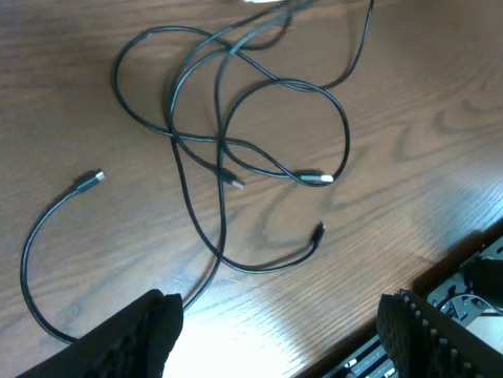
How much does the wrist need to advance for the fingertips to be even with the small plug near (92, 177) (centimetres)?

23 cm

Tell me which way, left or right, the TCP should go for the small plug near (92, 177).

left

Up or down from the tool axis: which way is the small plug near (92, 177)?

down

